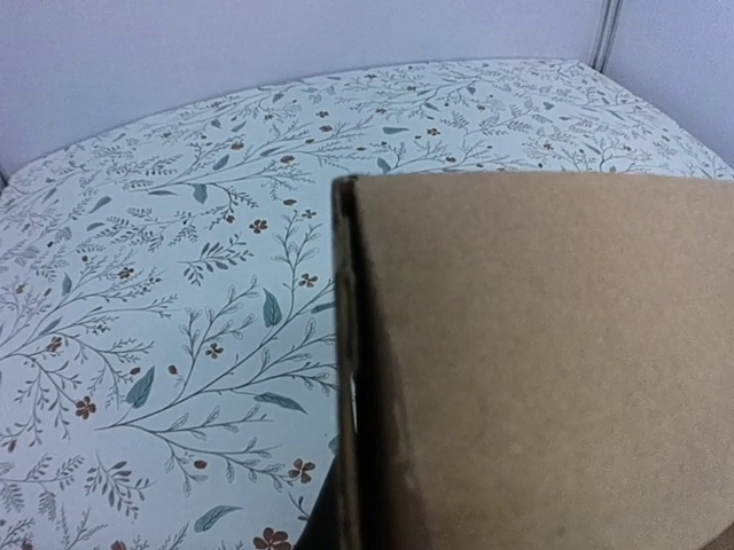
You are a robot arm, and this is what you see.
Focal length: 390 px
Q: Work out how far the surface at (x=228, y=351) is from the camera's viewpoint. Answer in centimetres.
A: Close to 25.3 cm.
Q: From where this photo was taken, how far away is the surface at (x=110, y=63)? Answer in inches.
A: Looks like 16.8 in.
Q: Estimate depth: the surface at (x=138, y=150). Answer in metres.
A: 0.439 m or so.
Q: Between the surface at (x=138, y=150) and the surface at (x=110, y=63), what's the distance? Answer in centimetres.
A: About 15.6 cm apart.
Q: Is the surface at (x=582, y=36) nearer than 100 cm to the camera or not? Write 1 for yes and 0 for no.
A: 1
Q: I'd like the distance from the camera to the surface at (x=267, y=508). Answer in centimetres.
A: Looks like 18.6 cm.
